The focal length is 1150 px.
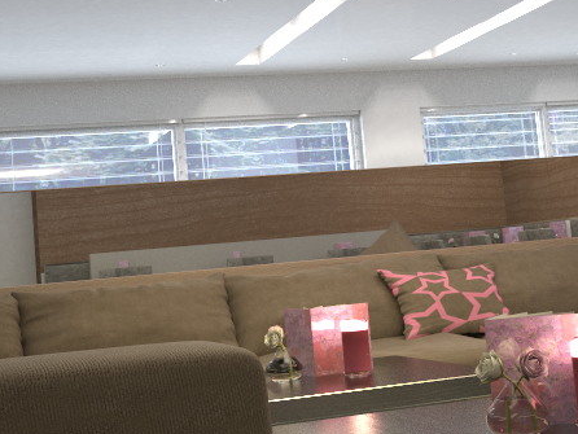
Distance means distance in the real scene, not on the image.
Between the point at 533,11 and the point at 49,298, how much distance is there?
623 centimetres

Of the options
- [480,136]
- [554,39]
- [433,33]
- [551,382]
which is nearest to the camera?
[551,382]

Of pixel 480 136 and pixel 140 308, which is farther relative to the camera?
pixel 480 136

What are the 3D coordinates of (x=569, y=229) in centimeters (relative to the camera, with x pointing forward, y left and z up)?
(451, -111, -5)

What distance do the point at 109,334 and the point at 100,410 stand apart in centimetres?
285

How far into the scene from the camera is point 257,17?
27.4 ft

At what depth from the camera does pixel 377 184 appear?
4297 mm

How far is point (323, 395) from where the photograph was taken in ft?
7.75

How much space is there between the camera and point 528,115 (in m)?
11.8

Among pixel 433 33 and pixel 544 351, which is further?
pixel 433 33

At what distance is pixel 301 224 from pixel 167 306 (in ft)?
2.29

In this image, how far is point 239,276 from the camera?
3909 millimetres

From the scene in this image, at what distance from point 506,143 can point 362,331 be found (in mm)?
9449

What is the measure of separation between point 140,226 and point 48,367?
323cm

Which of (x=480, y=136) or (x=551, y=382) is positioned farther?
(x=480, y=136)

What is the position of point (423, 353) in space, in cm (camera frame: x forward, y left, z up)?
(344, -40, -40)

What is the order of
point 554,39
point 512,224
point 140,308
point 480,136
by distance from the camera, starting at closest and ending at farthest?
point 140,308, point 512,224, point 554,39, point 480,136

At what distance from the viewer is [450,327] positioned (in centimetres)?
384

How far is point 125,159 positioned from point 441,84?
3.26m

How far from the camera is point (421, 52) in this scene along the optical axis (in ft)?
34.2

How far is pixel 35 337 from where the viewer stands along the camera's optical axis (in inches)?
142

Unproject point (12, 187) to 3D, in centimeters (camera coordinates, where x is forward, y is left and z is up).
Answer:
(1040, 250, 27)

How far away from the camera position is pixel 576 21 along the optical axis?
9558 millimetres
